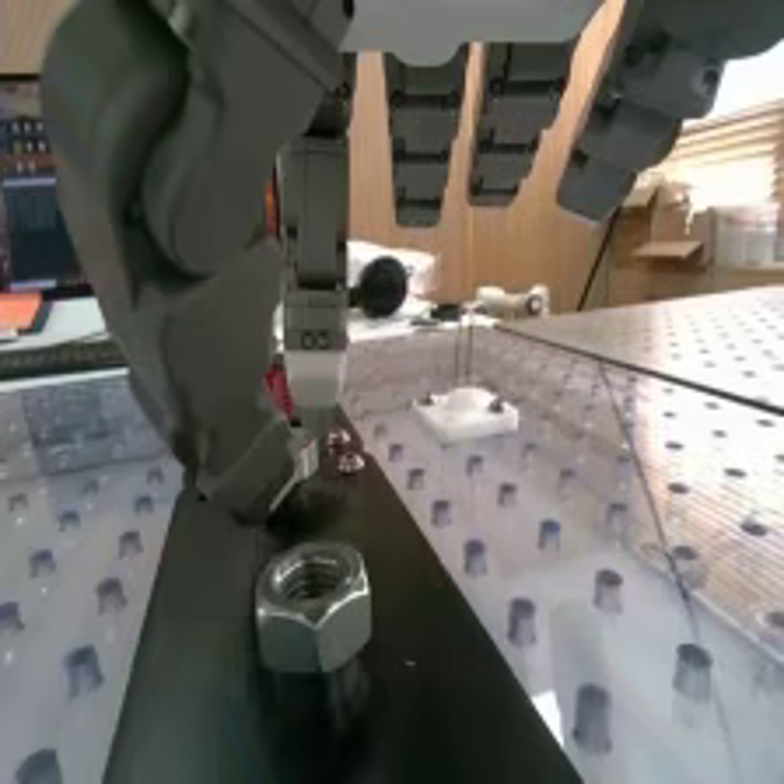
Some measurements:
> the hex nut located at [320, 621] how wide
18 mm
